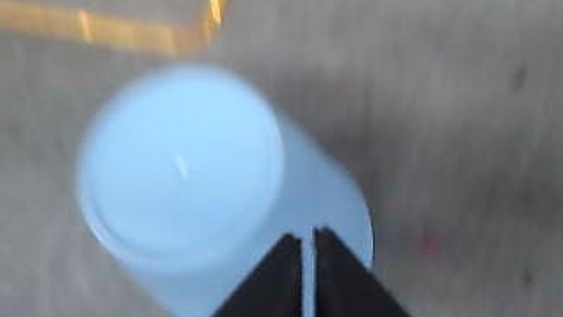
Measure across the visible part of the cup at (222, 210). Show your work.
Real size: about 6.2 cm
Opposite edges: (148, 290), (299, 128)
Apparent size = sqrt((299 - 148)^2 + (290 - 128)^2) = 221 px
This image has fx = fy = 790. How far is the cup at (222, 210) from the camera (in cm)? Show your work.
Depth = focal length * real size / apparent size = 790 * 6.2 / 221 = 22.2 cm
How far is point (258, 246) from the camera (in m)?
0.208
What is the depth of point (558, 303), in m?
0.283
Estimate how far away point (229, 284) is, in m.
0.216
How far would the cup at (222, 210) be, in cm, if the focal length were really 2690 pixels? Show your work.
Depth = focal length * real size / apparent size = 2690 * 6.2 / 221 = 75.5 cm
